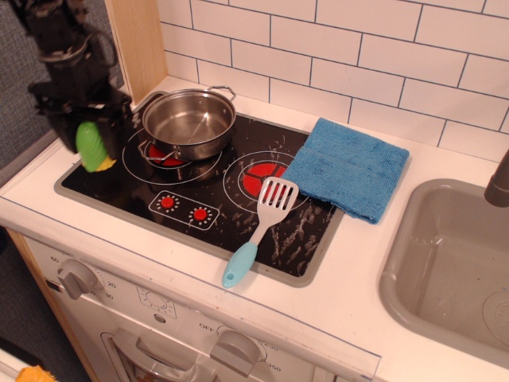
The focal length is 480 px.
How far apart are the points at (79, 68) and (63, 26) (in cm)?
3.7
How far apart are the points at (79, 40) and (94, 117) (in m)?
0.07
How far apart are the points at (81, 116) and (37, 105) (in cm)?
4.4
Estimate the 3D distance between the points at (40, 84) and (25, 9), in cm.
7.6
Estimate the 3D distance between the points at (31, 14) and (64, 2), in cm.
2.6
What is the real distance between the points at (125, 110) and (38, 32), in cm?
9.0
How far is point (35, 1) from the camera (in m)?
0.37
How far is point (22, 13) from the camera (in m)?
0.37
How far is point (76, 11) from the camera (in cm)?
37.1
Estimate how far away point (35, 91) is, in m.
0.43
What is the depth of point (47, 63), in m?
0.38
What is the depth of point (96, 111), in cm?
43.5
